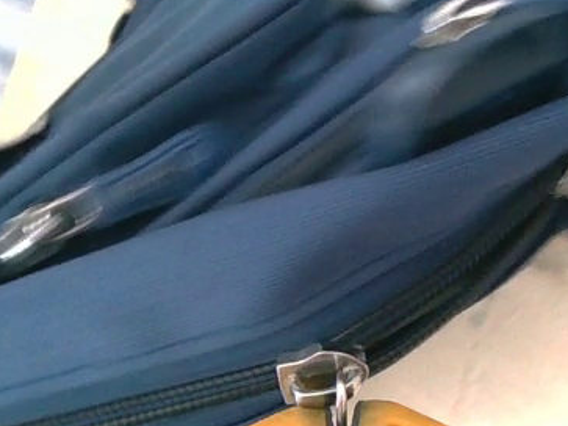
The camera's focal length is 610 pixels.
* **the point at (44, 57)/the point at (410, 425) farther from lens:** the point at (44, 57)
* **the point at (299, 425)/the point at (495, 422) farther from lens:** the point at (495, 422)
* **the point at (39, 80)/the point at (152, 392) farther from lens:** the point at (39, 80)
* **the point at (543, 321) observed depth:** 223 mm
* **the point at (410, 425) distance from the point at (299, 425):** 15 mm
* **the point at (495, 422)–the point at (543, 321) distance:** 44 mm
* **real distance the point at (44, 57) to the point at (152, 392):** 567 mm
